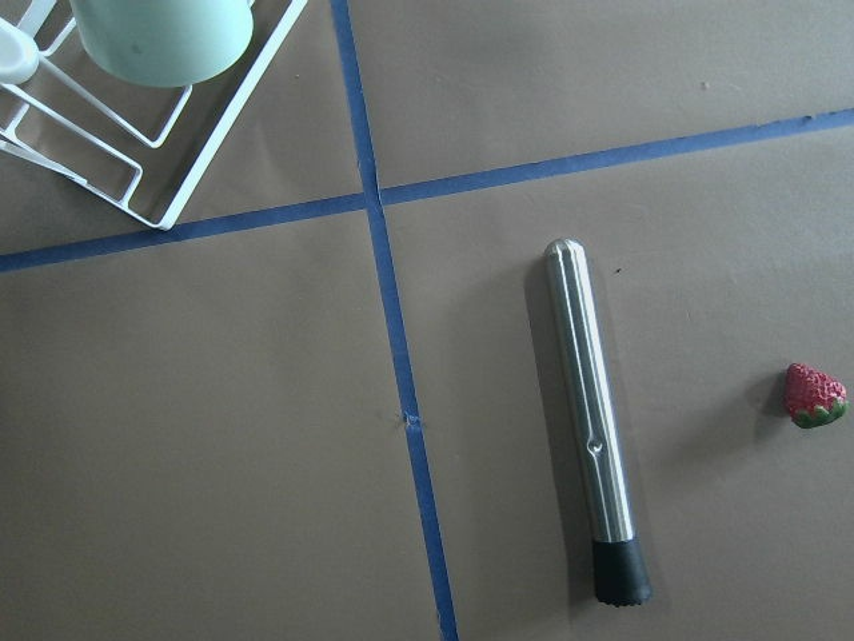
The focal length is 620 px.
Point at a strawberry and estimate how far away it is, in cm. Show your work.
Location: (817, 397)
Endpoints: (816, 370), (816, 425)
Span in the image = 425 - 370 = 55 px
True span ≈ 3.2 cm
Depth = focal length * true span / span in the image = 620 * 3.2 / 55 = 36.1 cm
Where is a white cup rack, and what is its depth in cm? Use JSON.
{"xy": [22, 59], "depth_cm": 20.8}
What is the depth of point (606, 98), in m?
0.368
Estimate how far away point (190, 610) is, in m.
0.364
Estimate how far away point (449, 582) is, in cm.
36.7
